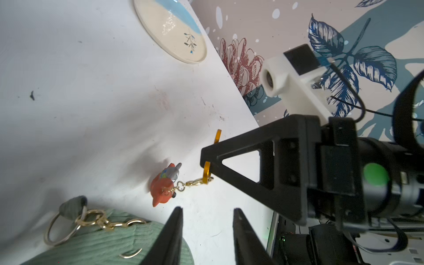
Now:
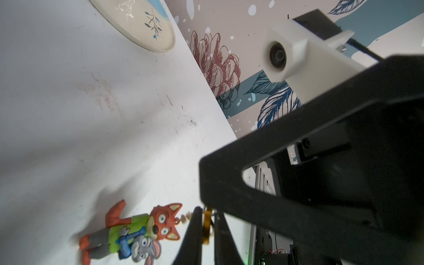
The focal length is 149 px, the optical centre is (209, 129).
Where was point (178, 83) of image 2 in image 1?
[210, 86]
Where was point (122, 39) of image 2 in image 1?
[169, 59]
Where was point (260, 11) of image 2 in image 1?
[284, 13]
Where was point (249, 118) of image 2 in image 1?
[276, 114]
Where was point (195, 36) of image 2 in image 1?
[224, 42]
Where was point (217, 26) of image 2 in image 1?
[243, 32]
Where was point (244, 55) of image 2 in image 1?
[269, 55]
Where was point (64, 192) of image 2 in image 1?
[147, 156]
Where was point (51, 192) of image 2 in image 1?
[141, 156]
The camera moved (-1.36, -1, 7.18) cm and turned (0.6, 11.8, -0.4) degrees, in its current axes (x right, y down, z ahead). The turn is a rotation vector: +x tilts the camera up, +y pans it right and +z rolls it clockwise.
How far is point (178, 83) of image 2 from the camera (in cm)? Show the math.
Same point in image 1: (210, 86)
Lens distortion: small
With the camera's turn undone = (210, 86) rotated by (-0.6, -11.8, 0.4) degrees = (179, 87)
Parallax in y = 87 - 83 = 4 px, too small to triangulate
Depth by eye: about 33.6 cm
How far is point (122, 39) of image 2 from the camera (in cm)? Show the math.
Same point in image 1: (169, 59)
Lens distortion: small, but non-square pixels can throw off triangulation
Depth by eye: about 24.2 cm
